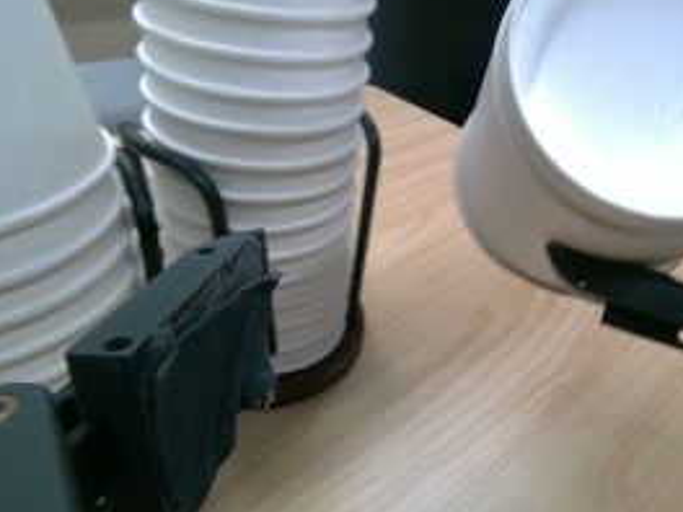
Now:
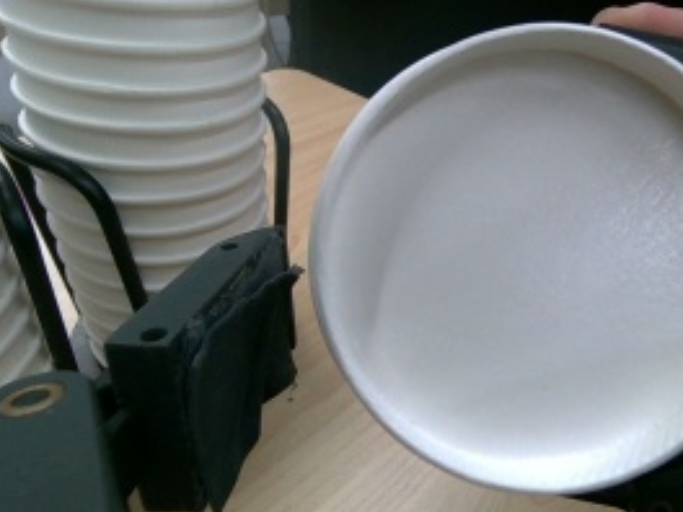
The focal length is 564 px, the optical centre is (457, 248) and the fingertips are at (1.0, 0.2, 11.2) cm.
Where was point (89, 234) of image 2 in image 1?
[197, 228]
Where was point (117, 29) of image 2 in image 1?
[245, 38]
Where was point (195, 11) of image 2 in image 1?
[315, 24]
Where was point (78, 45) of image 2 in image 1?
[209, 51]
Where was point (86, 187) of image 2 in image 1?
[201, 183]
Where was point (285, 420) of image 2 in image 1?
[357, 420]
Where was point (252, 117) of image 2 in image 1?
[350, 127]
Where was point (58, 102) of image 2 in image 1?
[183, 102]
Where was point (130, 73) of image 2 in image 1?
[251, 79]
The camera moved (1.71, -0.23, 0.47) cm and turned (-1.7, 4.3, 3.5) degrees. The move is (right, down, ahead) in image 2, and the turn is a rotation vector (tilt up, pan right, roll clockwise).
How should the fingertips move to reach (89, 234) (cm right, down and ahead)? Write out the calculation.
Same point in image 1: (197, 228)
Lens distortion: small
Corrected for the turn = (197, 228) rotated by (1.7, -4.3, -3.5) degrees = (142, 228)
Parallax in x = 142 − 89 = 53 px
Pixels from centre = 142 − 457 = -315 px
Depth = (focal length × move right − pixels from centre × move ahead) ÷ parallax = (564 × 1.71 − (-315) × 0.47) ÷ 53 = (964.44 − (-148.05)) ÷ 53 = 1112.49 ÷ 53 = 21.0 cm
Right of the camera ≈ -13.9 cm
Down from the camera ≈ -0.5 cm
Offset = (right, down, depth) − fingertips = (-13.9, -0.5, 21.0) − (1.0, 0.2, 11.2) = (-14.9, -0.7, 9.8) cm
Between the fingers? no
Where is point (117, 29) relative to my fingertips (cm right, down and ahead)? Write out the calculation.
Same point in image 1: (245, 38)
Lens distortion: small
Corrected for the turn = (245, 38) rotated by (1.7, -4.3, -3.5) degrees = (179, 27)
Parallax in x = 179 − 117 = 62 px
Pixels from centre = 179 − 457 = -278 px
Depth = (focal length × move right − pixels from centre × move ahead) ÷ parallax = (564 × 1.71 − (-278) × 0.47) ÷ 62 = (964.44 − (-130.66)) ÷ 62 = 1095.1 ÷ 62 = 17.7 cm
Right of the camera ≈ -10.8 cm
Down from the camera ≈ -7.0 cm
Offset = (right, down, depth) − fingertips = (-10.8, -7.0, 17.7) − (1.0, 0.2, 11.2) = (-11.8, -7.2, 6.5) cm
Between the fingers? no
